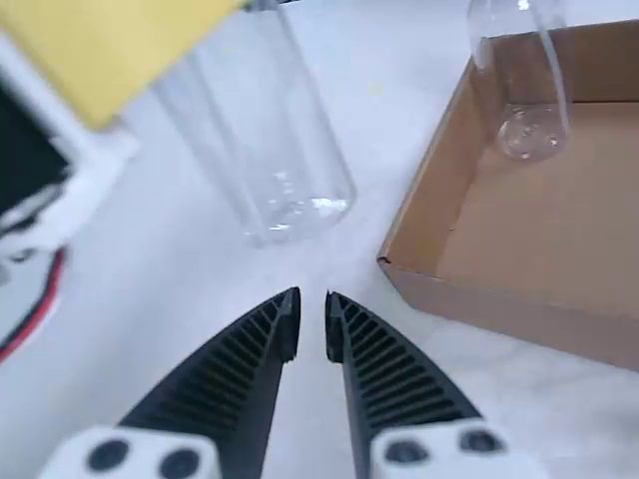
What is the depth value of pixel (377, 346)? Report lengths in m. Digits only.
0.108
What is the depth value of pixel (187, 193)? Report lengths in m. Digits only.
0.426
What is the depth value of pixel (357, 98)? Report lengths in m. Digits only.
0.414
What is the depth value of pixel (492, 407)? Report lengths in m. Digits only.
0.214
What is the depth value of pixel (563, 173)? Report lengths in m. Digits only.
0.279
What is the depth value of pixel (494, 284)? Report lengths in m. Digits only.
0.254
